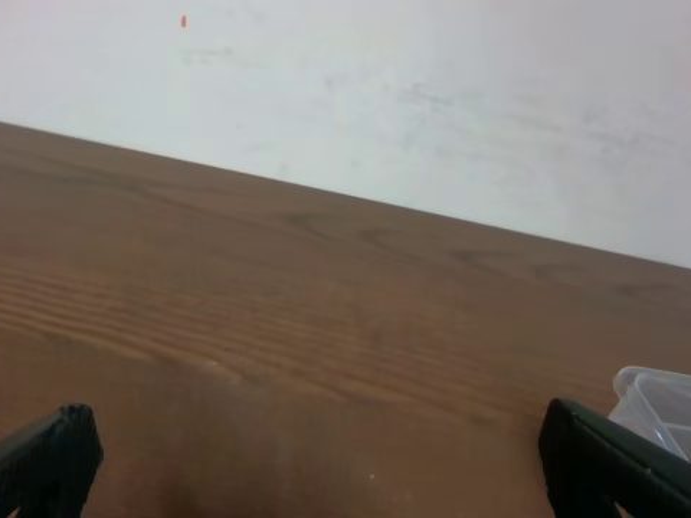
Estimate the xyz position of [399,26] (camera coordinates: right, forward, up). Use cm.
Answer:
(5.9, 52.7, 26.0)

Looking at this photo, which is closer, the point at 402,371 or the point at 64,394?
the point at 64,394

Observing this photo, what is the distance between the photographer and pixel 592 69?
0.55m

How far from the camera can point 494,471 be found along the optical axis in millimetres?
304

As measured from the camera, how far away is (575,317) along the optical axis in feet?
1.62

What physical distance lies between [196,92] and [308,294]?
1.039ft

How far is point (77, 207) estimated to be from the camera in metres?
0.45

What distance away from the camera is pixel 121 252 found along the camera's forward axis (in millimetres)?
405

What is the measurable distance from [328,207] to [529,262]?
25.0cm

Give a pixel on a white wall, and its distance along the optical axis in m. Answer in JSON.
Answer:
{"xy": [422, 100], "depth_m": 0.567}

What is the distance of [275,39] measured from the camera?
0.53 m

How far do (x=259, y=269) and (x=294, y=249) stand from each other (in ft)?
0.18

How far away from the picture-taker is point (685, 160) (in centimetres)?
60.3

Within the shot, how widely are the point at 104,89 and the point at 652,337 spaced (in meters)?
0.68

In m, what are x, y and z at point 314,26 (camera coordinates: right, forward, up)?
(-0.036, 0.527, 0.264)

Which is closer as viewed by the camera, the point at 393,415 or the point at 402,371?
the point at 393,415

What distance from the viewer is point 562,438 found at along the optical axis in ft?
0.30

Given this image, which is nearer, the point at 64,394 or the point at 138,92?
the point at 64,394
